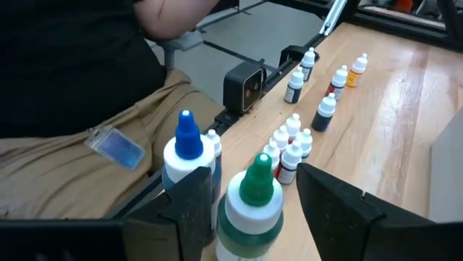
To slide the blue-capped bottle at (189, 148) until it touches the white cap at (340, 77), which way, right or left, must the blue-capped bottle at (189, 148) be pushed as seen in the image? right
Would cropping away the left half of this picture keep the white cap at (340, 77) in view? yes
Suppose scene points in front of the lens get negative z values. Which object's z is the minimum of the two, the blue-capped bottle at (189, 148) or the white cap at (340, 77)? the white cap
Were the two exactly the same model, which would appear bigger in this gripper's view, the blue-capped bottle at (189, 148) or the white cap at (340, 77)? the blue-capped bottle
